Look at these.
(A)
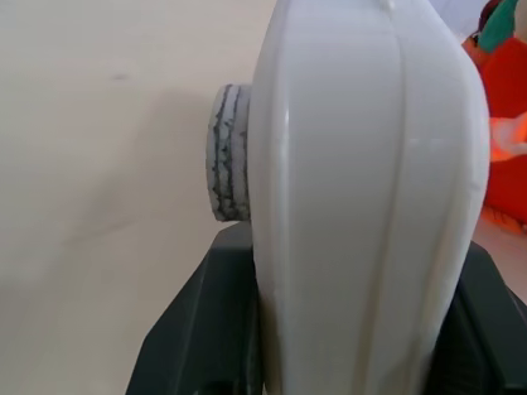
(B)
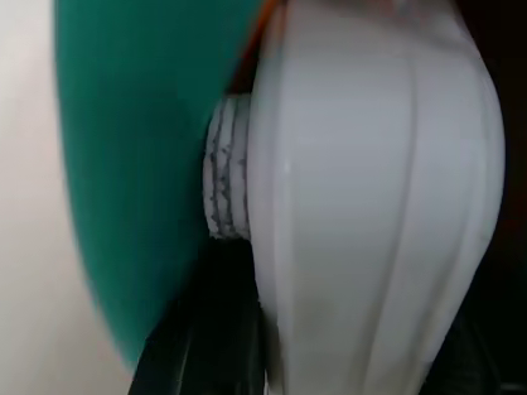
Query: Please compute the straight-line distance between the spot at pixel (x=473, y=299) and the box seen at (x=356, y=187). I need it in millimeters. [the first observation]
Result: 23 mm
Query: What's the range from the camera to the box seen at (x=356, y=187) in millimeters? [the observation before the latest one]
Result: 58 mm
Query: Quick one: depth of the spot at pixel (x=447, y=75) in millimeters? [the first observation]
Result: 60 mm
